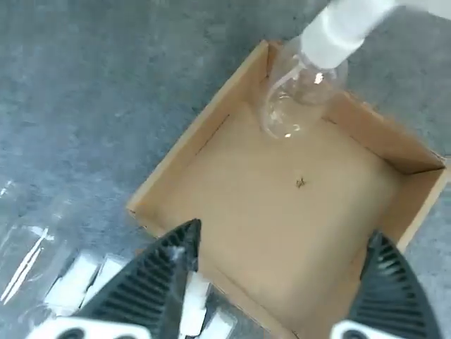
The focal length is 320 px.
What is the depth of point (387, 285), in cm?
8.9
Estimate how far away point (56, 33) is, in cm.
26.4
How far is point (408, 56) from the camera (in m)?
0.262
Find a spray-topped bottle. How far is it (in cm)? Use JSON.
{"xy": [309, 73], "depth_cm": 15.7}
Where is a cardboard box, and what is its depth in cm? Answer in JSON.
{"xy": [284, 241], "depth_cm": 23.5}
